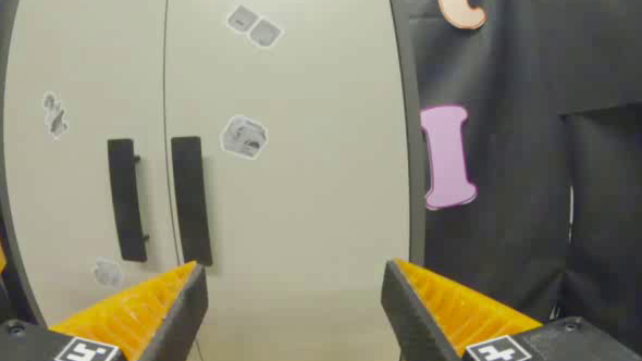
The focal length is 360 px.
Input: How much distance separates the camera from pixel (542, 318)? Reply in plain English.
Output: Somewhere near 38.7 inches.
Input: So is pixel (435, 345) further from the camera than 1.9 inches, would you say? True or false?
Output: true
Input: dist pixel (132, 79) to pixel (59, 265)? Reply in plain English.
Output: Just about 11.3 inches.
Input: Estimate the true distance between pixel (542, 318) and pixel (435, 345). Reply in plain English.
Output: They're about 50.9 inches apart.
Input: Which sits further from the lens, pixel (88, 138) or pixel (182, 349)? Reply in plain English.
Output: Pixel (88, 138) is further away.
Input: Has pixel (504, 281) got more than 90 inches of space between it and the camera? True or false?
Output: false
